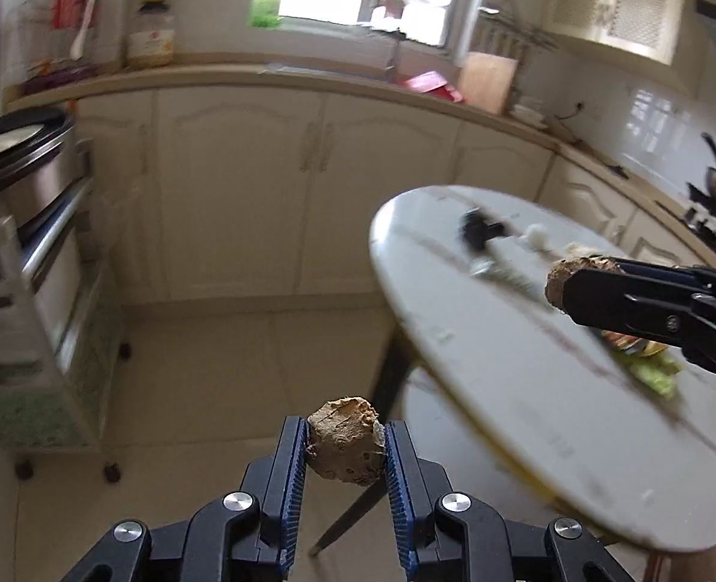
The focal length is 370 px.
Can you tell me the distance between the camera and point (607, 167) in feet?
4.193

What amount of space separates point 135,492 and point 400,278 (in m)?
0.807

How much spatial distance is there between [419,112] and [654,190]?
1138 mm

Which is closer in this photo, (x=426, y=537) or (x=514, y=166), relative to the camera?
(x=426, y=537)

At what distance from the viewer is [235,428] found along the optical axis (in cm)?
89.5

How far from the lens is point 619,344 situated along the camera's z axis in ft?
0.963

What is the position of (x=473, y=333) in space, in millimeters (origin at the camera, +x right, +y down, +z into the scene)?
(86, 30, 275)

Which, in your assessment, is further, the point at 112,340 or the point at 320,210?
the point at 320,210

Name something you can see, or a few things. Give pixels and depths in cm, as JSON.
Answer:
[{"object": "round white table", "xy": [521, 397], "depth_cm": 23.0}]

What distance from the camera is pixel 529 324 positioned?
0.302 m

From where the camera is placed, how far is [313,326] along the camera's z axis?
1259mm

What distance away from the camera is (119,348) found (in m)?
0.896

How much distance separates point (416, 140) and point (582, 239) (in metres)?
0.621

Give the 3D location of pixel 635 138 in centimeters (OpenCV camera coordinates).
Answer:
(127.7, -75.2, 131.7)

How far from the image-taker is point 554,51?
1.470 m

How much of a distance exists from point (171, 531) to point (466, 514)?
65mm

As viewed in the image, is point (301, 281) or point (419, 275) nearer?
point (419, 275)

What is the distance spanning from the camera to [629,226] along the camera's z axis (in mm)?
938
